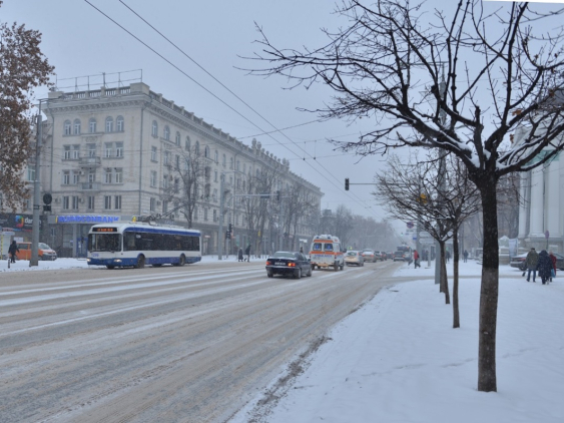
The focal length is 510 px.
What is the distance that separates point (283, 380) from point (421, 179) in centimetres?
799

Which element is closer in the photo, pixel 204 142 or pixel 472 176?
pixel 472 176

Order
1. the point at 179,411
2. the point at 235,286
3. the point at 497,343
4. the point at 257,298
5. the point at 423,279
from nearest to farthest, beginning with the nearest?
the point at 179,411, the point at 497,343, the point at 257,298, the point at 235,286, the point at 423,279

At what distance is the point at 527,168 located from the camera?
5466 mm

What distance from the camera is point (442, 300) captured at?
49.7 feet

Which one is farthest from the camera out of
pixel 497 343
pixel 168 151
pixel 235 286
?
pixel 168 151

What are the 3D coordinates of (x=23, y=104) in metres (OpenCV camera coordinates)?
(-14.50, -5.98, 28.20)

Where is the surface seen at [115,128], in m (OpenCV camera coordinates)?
(-17.82, -8.85, 54.10)

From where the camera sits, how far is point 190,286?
62.1ft

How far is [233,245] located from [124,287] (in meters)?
57.6

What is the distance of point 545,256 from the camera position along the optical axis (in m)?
23.3

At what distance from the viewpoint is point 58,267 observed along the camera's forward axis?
106 ft

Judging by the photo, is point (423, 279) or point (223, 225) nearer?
point (423, 279)

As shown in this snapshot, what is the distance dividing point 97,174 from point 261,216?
23613mm

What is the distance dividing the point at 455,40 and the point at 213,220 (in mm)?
64429

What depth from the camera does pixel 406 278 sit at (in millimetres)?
28870

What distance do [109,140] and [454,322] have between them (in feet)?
165

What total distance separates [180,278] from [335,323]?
13032 mm

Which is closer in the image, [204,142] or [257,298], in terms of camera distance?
[257,298]

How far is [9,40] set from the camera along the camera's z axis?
28.9 m

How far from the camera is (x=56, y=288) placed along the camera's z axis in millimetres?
17005

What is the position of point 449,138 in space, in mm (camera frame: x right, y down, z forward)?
(1838, -799, 5657)

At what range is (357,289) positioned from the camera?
69.1 feet
